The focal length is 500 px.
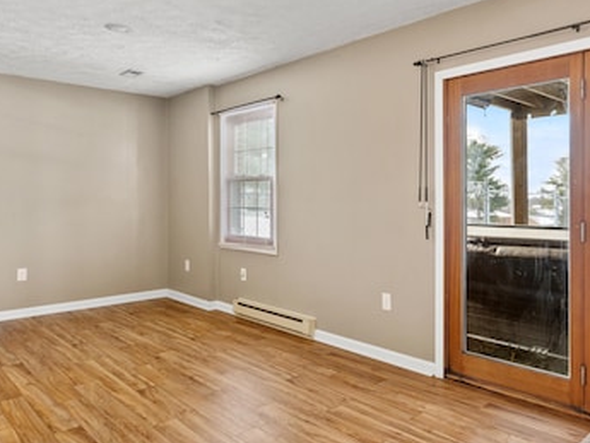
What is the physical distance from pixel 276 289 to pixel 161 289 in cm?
211

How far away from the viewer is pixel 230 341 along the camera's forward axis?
4.40m

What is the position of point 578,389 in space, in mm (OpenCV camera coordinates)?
(1597, 939, 2691)

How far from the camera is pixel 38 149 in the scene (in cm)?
546

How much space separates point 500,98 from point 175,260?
439 centimetres

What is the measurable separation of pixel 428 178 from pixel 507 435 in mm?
1668

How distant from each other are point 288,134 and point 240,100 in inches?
35.0

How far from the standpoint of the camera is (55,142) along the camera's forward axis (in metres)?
5.56

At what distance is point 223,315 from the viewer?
17.5 ft

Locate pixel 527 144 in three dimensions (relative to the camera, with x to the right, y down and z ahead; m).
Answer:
(1.42, -0.47, 2.92)

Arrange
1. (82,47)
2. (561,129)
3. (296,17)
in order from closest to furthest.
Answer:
(561,129) → (296,17) → (82,47)

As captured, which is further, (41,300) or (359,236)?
(41,300)

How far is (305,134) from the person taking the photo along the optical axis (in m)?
4.44

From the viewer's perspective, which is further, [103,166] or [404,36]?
[103,166]

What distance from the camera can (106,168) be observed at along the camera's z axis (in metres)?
5.91

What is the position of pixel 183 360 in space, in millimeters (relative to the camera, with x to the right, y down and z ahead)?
(-821, 1042, 3923)

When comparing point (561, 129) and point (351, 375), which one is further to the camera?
point (351, 375)

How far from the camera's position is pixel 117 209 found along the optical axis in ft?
19.7

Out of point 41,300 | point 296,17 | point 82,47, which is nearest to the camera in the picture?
point 296,17

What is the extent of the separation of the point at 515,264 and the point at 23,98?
4967 mm

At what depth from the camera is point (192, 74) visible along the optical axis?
5.08 metres

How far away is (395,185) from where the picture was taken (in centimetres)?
364

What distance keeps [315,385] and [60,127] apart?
4.03 m
